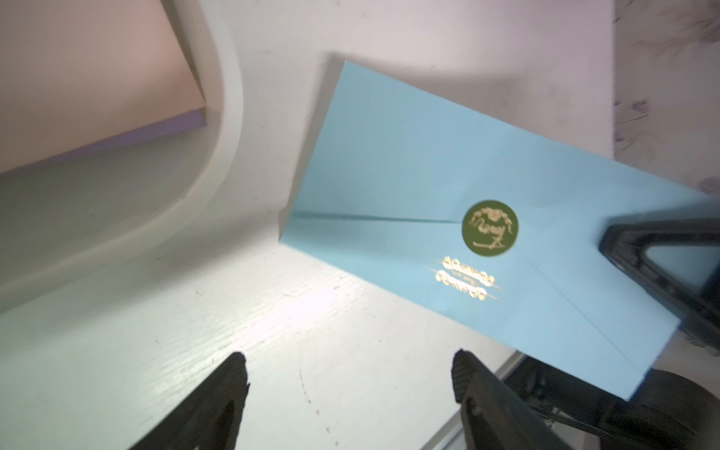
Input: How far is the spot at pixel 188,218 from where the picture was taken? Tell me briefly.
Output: Maybe 12.9cm.
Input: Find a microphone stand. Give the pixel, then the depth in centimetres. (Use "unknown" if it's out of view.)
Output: unknown
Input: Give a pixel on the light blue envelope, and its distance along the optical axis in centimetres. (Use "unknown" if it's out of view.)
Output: 428,155, 14.8cm
